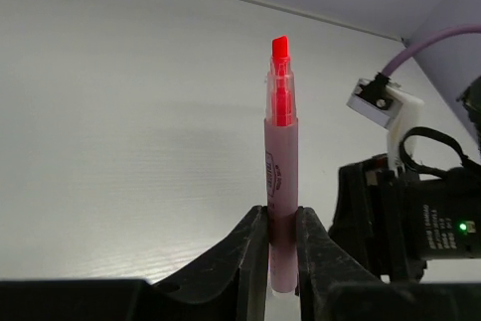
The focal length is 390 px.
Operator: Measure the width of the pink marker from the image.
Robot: 1.0 cm.
